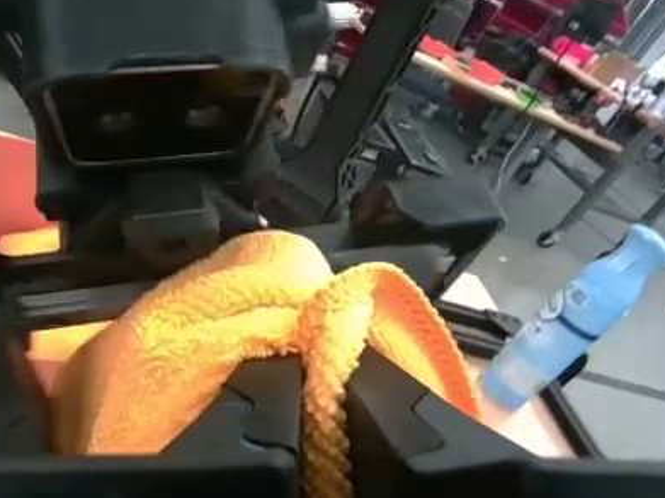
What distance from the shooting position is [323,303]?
3.47 inches

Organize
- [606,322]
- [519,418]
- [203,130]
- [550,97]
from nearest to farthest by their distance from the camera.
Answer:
[203,130] < [606,322] < [519,418] < [550,97]

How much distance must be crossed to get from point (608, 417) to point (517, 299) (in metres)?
0.666

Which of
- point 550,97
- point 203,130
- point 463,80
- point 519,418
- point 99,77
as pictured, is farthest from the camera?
point 550,97

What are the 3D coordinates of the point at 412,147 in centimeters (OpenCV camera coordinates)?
(32.1, -42.6, 235.2)

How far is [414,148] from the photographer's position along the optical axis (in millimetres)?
2342

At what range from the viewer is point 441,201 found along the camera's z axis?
0.141 meters

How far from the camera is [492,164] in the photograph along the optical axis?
13.298 ft

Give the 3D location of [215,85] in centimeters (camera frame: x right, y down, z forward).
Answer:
(-2.2, -3.1, 10.1)

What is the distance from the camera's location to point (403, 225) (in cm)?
13.4

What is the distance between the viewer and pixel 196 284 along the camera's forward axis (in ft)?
0.318

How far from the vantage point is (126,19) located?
0.294ft

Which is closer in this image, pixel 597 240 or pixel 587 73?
pixel 587 73

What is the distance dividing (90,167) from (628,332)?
3520mm

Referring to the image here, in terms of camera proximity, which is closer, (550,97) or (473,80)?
(473,80)

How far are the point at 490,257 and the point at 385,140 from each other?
1.176 meters

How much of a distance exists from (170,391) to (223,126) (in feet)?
0.184

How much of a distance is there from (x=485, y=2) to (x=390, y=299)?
4548 millimetres

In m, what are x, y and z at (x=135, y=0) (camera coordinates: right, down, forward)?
(-0.034, -0.043, 0.090)

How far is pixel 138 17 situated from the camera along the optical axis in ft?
0.296

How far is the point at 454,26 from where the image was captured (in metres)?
3.572

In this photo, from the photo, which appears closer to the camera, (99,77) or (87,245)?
(99,77)
